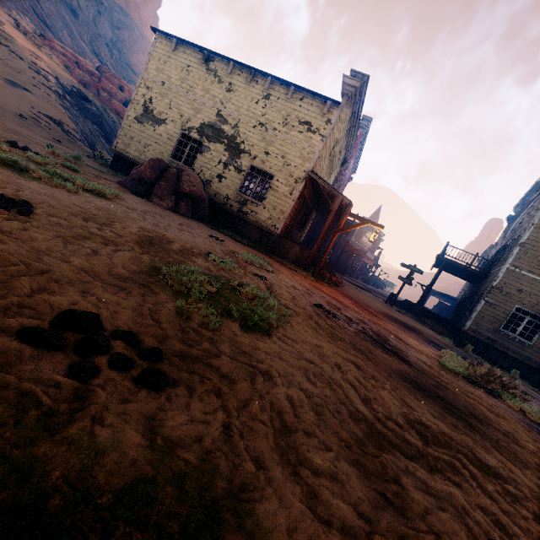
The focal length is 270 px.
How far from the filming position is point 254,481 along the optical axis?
1.30 metres

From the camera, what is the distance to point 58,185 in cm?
520

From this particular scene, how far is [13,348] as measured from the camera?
4.29 ft

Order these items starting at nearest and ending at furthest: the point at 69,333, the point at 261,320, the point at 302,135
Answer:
the point at 69,333 < the point at 261,320 < the point at 302,135

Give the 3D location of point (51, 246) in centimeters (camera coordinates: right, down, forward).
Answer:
(-219, -23, 272)

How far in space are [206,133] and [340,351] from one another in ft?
41.7

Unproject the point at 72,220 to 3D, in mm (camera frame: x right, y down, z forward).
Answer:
(-2798, -698, 3818)

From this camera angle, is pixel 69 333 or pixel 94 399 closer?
pixel 94 399

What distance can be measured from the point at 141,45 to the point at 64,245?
89.2 metres

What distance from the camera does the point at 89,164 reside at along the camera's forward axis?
39.2 feet

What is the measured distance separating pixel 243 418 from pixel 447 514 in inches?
58.1

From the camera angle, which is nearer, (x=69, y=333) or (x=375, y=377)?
(x=69, y=333)

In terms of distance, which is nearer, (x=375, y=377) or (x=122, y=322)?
(x=122, y=322)

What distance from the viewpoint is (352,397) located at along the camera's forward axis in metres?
2.62

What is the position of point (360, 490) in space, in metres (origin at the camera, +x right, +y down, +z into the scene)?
(0.53, 1.30, 1.59)

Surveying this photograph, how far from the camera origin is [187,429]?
4.50 ft

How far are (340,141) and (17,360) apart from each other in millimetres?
17048

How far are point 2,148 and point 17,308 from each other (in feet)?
22.7

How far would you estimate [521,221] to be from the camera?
18.5 m

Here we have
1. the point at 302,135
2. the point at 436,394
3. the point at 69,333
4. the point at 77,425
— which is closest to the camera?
the point at 77,425

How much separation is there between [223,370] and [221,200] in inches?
471

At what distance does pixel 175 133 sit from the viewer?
1346 centimetres

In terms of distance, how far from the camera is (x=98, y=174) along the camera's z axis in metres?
10.2
